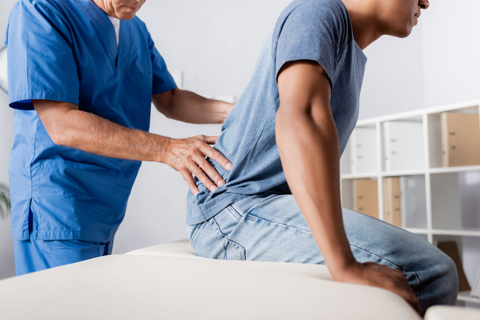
Is the separation between the blue scrub pants and the camera under 2 m? -> yes
What's the distance from my viewpoint to the spot at (26, 264), in meters? Number only. -> 1.52
What distance separates the blue jeans from the camera, in meters? Number only. -> 0.98
How much distance separates the camera from the spot at (369, 256), in meters? Number only. -> 0.93
How far is the blue jeans at (298, 243) located from the spot at (263, 147), in meters? Number only. -> 0.24
Say how far the spot at (369, 256) is from the blue scrub pants at (55, 253). (in meters) Number only. -> 0.99
How far is the spot at (31, 141) from where the picture was taken, in meters? Number only. -> 1.50
Tell me how far it is between the spot at (31, 141) and the spot at (26, 264). (in meters) Number only. -> 0.39
